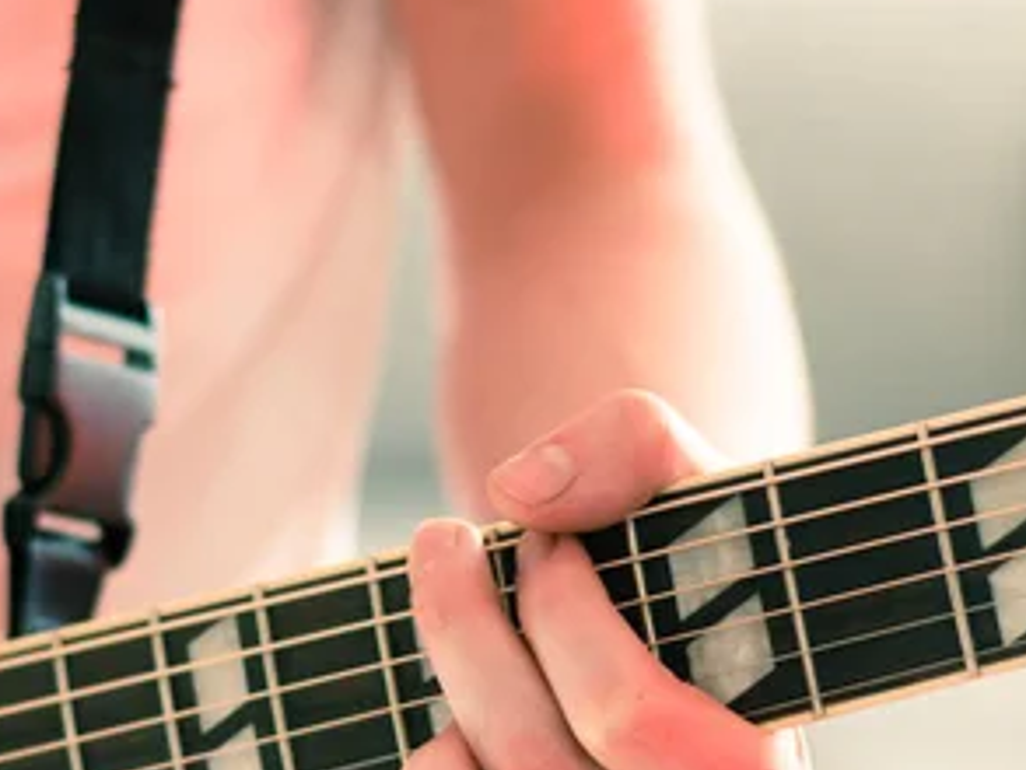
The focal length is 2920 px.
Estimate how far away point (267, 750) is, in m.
0.561
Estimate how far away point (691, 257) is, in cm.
64.2
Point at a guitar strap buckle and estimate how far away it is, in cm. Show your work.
Pixel: (78, 449)
Opposite edges: (54, 628), (99, 295)
Size in pixels = √((99 - 54)² + (628 - 295)²) = 336 px
Actual size ≈ 7.4 cm
Distance = focal length × actual size / size in pixels = 2920 × 7.4 / 336 = 64.3 cm
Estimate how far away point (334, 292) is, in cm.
72.2
